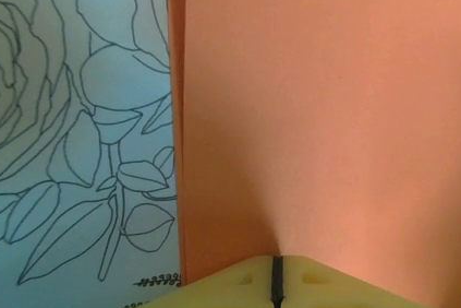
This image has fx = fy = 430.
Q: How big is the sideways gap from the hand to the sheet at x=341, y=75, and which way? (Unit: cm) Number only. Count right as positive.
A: 1.4
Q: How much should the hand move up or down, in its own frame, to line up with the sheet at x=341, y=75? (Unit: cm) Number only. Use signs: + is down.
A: -4.0
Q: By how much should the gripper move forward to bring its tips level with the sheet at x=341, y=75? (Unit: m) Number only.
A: 0.018
